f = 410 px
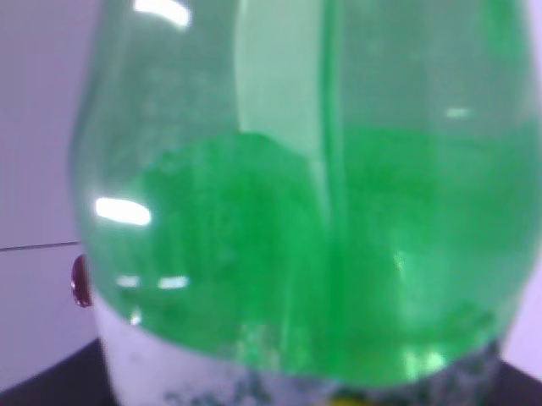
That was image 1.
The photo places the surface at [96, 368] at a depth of 0.071 m.
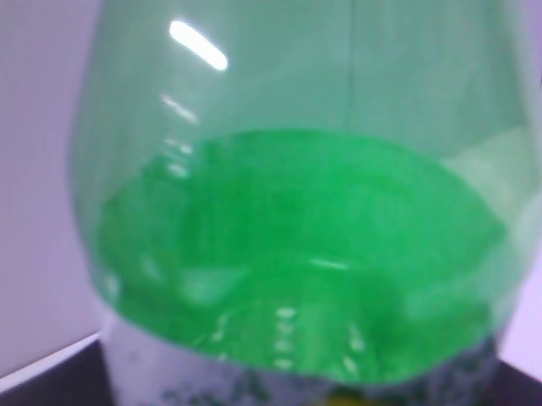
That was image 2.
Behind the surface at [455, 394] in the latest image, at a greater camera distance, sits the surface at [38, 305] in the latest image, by 0.187 m.
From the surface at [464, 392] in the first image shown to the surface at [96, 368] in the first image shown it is 0.059 m.
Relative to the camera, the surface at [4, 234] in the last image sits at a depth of 0.248 m.
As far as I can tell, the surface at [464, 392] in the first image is 0.064 m from the camera.
